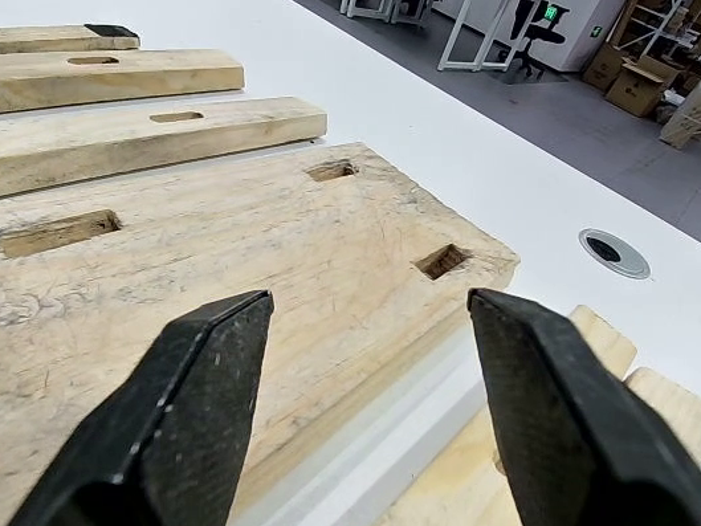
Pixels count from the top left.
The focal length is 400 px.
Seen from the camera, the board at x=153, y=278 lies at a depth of 155 mm.
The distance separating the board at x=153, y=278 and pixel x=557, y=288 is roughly 242 mm.
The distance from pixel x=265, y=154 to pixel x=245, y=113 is 29 mm.
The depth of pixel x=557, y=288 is 266 mm.
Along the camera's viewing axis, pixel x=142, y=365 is 66 mm out.
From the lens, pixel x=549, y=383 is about 59 mm away.
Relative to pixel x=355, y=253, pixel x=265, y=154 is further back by 102 mm.
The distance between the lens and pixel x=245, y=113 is 282 mm.
